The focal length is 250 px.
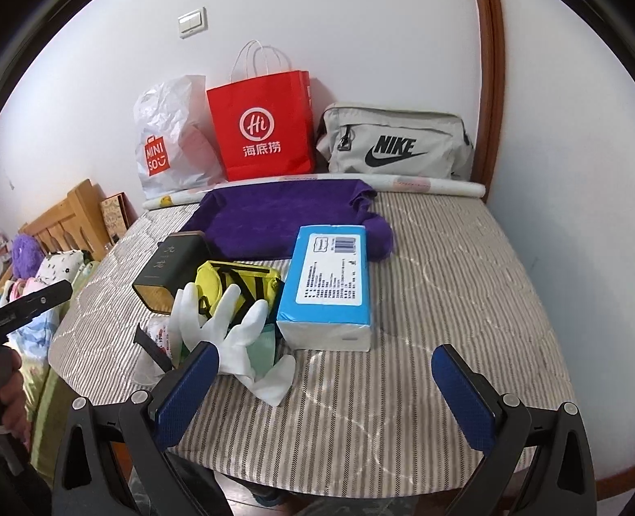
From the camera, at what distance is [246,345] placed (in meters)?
0.210

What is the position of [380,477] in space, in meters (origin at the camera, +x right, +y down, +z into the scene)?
(0.055, 0.195, 0.153)

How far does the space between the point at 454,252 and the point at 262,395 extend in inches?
13.80

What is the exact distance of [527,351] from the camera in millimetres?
218

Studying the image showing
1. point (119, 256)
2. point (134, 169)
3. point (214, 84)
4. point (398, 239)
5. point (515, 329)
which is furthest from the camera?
point (134, 169)

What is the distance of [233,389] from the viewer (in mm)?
233

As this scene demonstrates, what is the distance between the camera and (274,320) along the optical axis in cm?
26.9

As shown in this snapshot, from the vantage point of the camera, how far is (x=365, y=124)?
0.498 m

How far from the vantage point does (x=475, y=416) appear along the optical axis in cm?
6.0

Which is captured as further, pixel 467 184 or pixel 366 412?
pixel 467 184

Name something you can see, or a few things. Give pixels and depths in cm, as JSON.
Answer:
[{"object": "yellow pouch", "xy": [242, 283], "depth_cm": 27.5}, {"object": "white glove", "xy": [223, 324], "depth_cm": 22.2}, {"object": "blue tissue pack", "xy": [333, 280], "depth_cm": 25.9}, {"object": "paper roll", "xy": [422, 184], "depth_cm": 49.6}]

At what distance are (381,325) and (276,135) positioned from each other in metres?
0.482

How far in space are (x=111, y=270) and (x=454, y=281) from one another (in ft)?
2.197

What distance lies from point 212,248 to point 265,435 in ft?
0.937

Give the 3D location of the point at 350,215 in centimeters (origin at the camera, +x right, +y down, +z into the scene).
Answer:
(5.9, -7.8, 45.4)

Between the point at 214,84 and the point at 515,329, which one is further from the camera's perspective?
the point at 214,84

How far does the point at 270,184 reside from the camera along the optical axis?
1.724ft

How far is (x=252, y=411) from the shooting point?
0.213 meters
